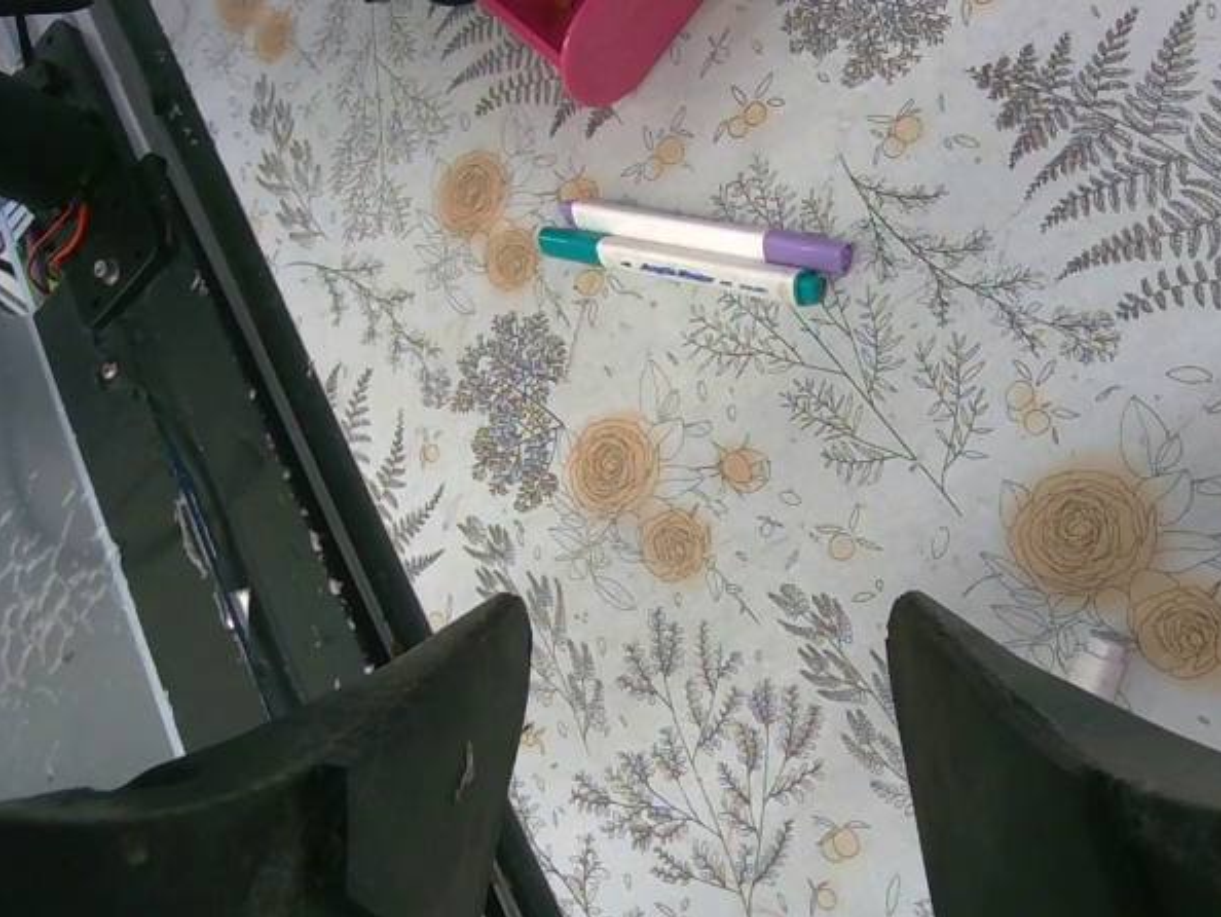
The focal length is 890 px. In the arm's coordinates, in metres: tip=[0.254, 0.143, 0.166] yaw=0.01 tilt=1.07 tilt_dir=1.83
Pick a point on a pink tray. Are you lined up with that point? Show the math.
Pink tray: at (603, 40)
Spot straight below the gripper: (911, 620)
Gap right in the image ≈ -0.099 m
Gap up in the image ≈ 0.216 m
Image right, in the arm's axes = (cos(yaw), sin(yaw)) = (cos(0.01), sin(0.01)) = (1.000, 0.010)
Image up, in the arm's axes = (-sin(yaw), cos(yaw)) = (-0.010, 1.000)
Move = gap right × image right + gap up × image up = -0.099 × (1.000, 0.010) + 0.216 × (-0.010, 1.000) = (-0.101, 0.215) m
New position = tip + move = (0.254, 0.143) + (-0.101, 0.215) = (0.153, 0.358) m
Distance to move = √((-0.101)² + 0.215²) = 0.238 m
Lined up (within 0.02 m)? 0.238 ≥ 0.02, so no
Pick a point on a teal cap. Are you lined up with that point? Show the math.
Teal cap: at (566, 245)
Spot straight below the gripper: (911, 620)
Gap right in the image ≈ -0.131 m
Gap up in the image ≈ 0.150 m
Image right, in the arm's axes = (cos(yaw), sin(yaw)) = (cos(0.01), sin(0.01)) = (1.000, 0.010)
Image up, in the arm's axes = (-sin(yaw), cos(yaw)) = (-0.010, 1.000)
Move = gap right × image right + gap up × image up = -0.131 × (1.000, 0.010) + 0.150 × (-0.010, 1.000) = (-0.133, 0.149) m
New position = tip + move = (0.254, 0.143) + (-0.133, 0.149) = (0.121, 0.292) m
Distance to move = √((-0.133)² + 0.149²) = 0.200 m
Lined up (within 0.02 m)? 0.200 ≥ 0.02, so no
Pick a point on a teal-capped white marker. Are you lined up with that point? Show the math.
Teal-capped white marker: at (771, 282)
Spot straight below the gripper: (911, 620)
Gap right in the image ≈ -0.043 m
Gap up in the image ≈ 0.120 m
Image right, in the arm's axes = (cos(yaw), sin(yaw)) = (cos(0.01), sin(0.01)) = (1.000, 0.010)
Image up, in the arm's axes = (-sin(yaw), cos(yaw)) = (-0.010, 1.000)
Move = gap right × image right + gap up × image up = -0.043 × (1.000, 0.010) + 0.120 × (-0.010, 1.000) = (-0.044, 0.120) m
New position = tip + move = (0.254, 0.143) + (-0.044, 0.120) = (0.210, 0.263) m
Distance to move = √((-0.044)² + 0.120²) = 0.128 m
Lined up (within 0.02 m)? 0.128 ≥ 0.02, so no
